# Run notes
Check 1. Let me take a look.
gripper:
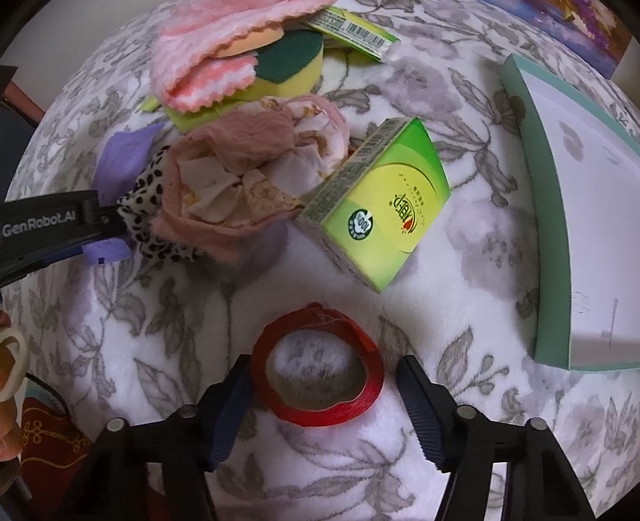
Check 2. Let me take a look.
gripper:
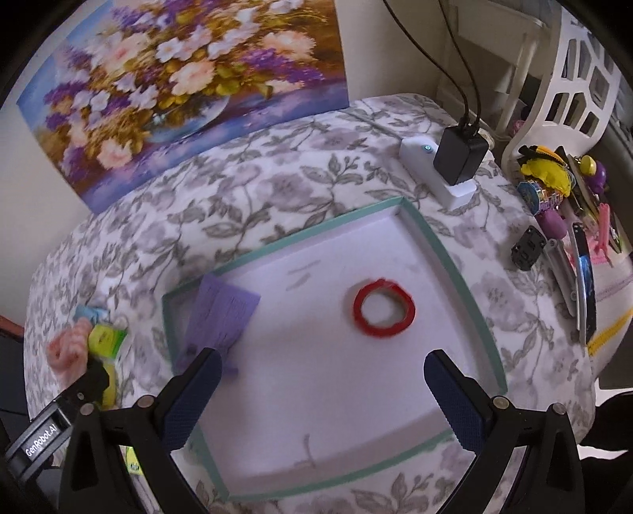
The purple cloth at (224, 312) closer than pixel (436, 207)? Yes
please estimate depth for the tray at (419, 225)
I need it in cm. Roughly 23.8 cm from the viewpoint.
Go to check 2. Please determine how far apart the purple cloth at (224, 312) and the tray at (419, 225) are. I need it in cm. It's about 21.5 cm.
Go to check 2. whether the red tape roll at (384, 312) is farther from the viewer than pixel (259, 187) No
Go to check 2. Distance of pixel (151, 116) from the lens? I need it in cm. About 26.3 cm.
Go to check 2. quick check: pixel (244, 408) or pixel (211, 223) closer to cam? Pixel (244, 408), it seems.
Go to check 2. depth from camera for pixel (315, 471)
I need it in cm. I'd say 17.7 cm.
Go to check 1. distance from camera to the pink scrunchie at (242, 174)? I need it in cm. The depth is 10.2 cm.
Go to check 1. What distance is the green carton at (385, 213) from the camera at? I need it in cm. Roughly 9.3 cm from the viewpoint.
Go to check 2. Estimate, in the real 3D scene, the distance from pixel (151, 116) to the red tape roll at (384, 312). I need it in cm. It comes to 46.0 cm.
